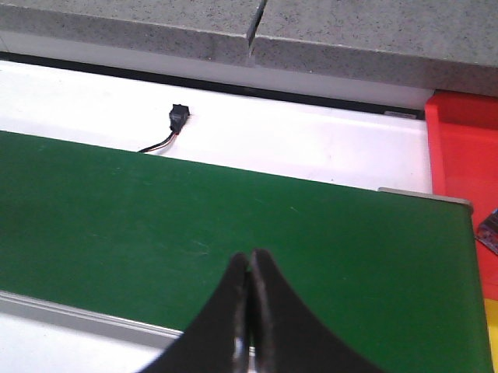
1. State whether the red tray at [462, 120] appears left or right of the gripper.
Right.
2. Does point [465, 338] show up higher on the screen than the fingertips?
No.
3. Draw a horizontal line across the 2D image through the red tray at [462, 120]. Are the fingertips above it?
No.
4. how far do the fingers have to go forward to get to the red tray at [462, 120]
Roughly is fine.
37 cm.
